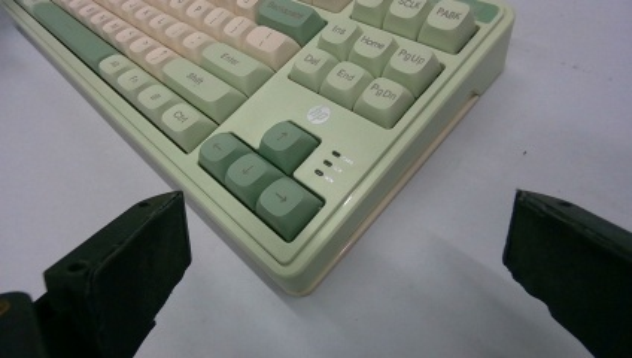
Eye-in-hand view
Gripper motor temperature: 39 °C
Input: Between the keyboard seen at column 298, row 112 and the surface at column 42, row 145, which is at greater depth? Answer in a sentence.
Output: Measured from the camera, the farther of the keyboard seen at column 298, row 112 and the surface at column 42, row 145 is the surface at column 42, row 145.
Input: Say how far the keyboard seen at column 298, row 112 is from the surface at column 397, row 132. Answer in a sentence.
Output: The keyboard seen at column 298, row 112 and the surface at column 397, row 132 sit about 42 millimetres from each other.
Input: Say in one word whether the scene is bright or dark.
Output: Bright
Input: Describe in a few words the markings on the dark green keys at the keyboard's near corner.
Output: Light-coloured arrows
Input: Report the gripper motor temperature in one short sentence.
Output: The gripper motor temperature is 39 °C.
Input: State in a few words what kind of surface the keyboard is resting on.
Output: A plain whitish surface
